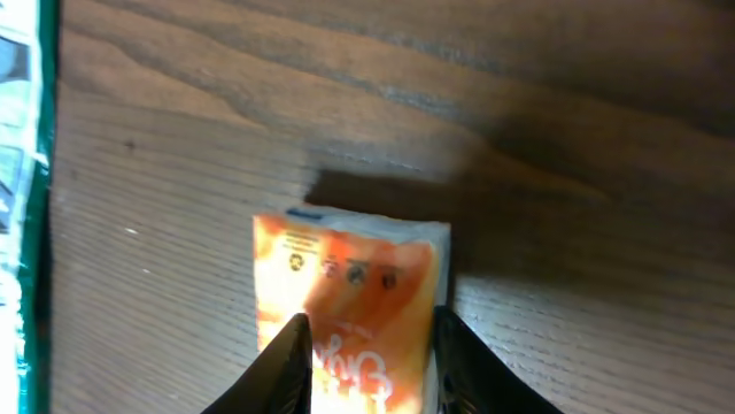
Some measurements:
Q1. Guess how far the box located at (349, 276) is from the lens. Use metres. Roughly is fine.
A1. 0.09

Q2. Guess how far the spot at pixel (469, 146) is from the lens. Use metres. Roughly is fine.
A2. 0.10

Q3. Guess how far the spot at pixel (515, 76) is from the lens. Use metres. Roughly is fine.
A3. 0.10

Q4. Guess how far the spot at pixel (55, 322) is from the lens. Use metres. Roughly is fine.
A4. 0.18

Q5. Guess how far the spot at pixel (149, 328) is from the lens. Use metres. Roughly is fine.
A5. 0.16

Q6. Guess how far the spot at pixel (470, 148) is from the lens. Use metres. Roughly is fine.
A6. 0.10

